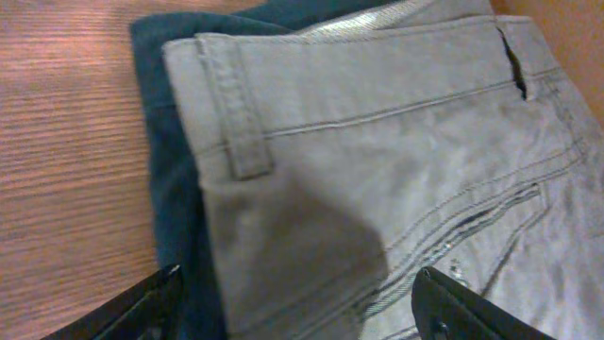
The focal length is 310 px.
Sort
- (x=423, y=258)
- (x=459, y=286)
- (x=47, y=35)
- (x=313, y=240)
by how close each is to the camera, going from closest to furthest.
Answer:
(x=459, y=286) → (x=313, y=240) → (x=423, y=258) → (x=47, y=35)

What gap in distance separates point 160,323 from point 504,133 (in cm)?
16.8

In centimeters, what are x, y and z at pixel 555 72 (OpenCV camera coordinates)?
(15.8, -5.9, 18.7)

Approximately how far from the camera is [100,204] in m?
0.131

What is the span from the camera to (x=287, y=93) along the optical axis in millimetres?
107

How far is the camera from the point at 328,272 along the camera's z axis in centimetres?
9.9

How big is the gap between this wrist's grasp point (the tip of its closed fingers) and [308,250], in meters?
0.010

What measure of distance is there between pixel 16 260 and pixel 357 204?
5.12 inches

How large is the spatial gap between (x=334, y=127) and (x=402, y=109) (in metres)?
0.036

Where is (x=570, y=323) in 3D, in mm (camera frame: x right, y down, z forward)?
(137, 78, 154)

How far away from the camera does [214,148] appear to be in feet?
0.304

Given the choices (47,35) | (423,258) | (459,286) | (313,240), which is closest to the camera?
(459,286)

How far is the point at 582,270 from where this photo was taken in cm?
16.6

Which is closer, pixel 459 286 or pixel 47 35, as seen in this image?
pixel 459 286

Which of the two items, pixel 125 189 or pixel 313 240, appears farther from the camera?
pixel 125 189

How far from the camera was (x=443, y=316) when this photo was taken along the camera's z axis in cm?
7.7

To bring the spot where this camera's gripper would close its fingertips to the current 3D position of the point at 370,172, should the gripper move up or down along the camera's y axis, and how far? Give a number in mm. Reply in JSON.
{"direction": "up", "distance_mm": 34}

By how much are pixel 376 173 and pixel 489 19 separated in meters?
0.124

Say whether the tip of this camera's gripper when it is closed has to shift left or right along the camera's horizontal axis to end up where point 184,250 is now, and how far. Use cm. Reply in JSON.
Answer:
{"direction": "left", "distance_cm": 4.1}

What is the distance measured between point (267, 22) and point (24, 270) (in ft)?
0.479

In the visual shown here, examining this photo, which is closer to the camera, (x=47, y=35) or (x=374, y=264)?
(x=374, y=264)

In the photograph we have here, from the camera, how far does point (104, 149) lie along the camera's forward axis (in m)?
0.138

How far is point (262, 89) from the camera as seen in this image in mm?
103

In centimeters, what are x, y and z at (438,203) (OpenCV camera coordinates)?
(5.9, 1.5, 12.9)

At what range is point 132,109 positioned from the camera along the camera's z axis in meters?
0.148

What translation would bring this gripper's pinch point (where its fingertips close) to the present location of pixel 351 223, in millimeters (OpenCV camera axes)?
(18, -16, 11)

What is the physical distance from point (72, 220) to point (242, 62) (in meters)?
0.097
